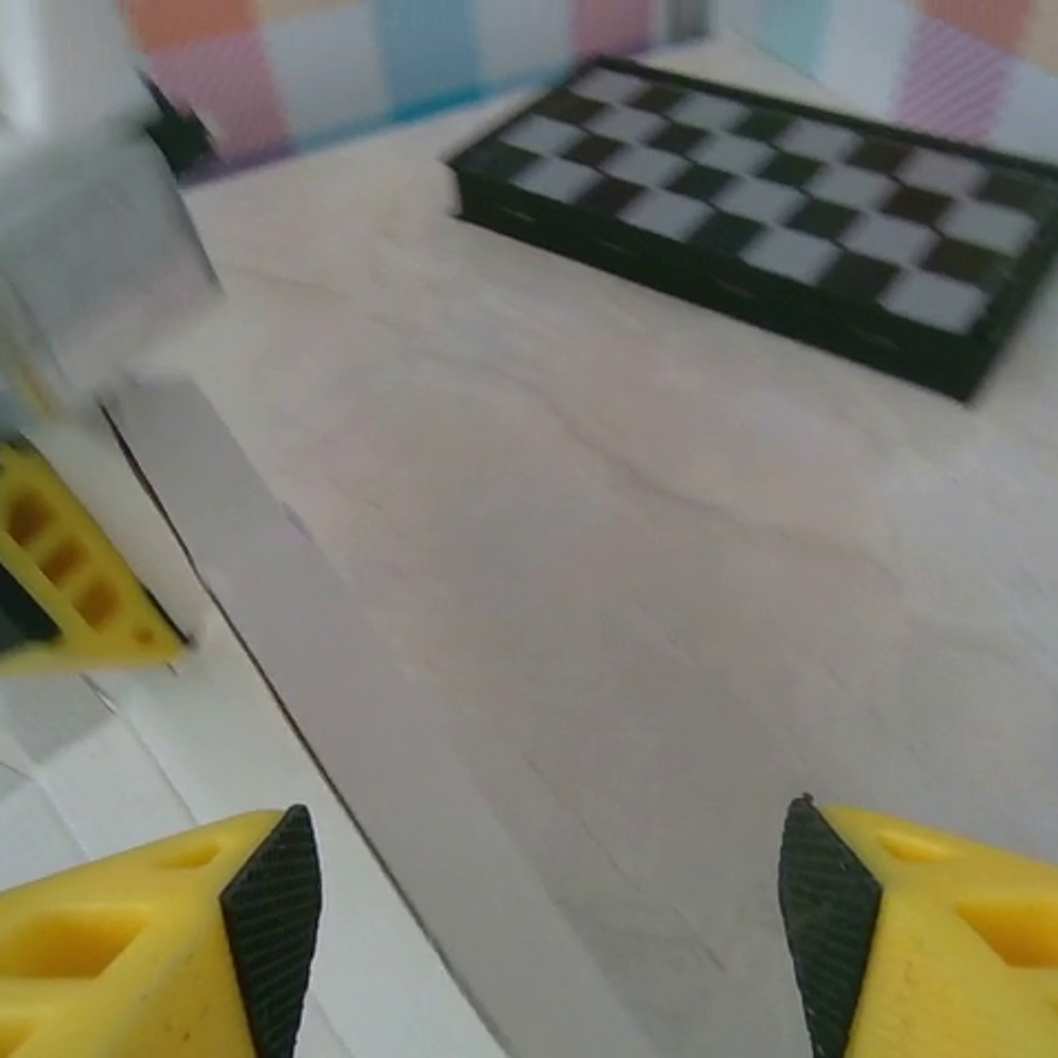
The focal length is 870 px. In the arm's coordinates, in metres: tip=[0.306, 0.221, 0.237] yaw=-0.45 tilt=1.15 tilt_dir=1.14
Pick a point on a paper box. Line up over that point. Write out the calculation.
Paper box: pixel (351, 706)
Where the gripper would land: below the image
Gap right in the image ≈ -0.032 m
Gap up in the image ≈ 0.034 m
Image right, in the arm's axes = (cos(yaw), sin(yaw)) = (cos(-0.45), sin(-0.45)) = (0.900, -0.435)
Image up, in the arm's axes = (-sin(yaw), cos(yaw)) = (0.435, 0.900)
Move = gap right × image right + gap up × image up = -0.032 × (0.900, -0.435) + 0.034 × (0.435, 0.900) = (-0.014, 0.045) m
New position = tip + move = (0.306, 0.221) + (-0.014, 0.045) = (0.292, 0.266) m
Distance to move = √((-0.014)² + 0.045²) = 0.047 m
Lined up to begin with (within 0.02 m)? 0.047 ≥ 0.02, so no
